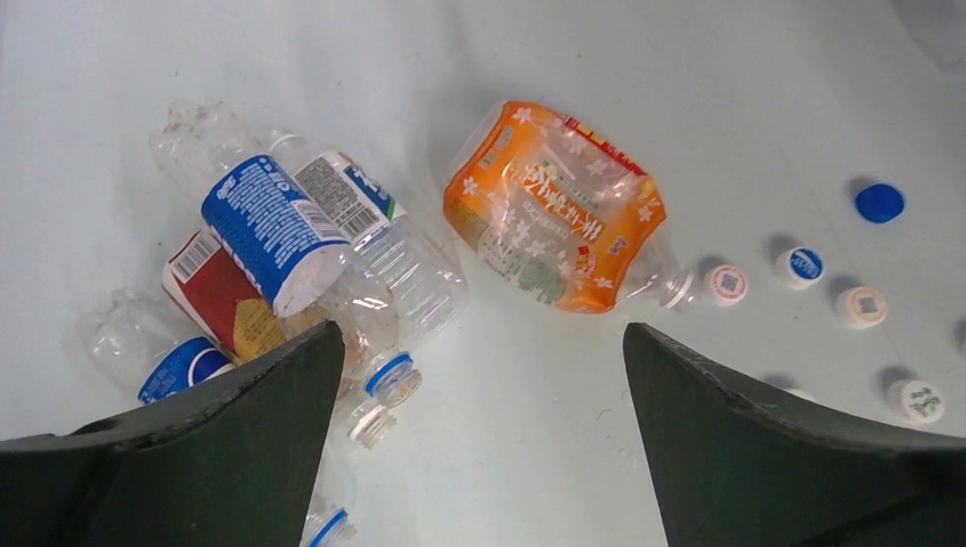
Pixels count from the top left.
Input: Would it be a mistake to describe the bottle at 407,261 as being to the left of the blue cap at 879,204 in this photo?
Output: no
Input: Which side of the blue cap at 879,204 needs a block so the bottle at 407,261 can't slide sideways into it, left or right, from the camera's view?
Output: left
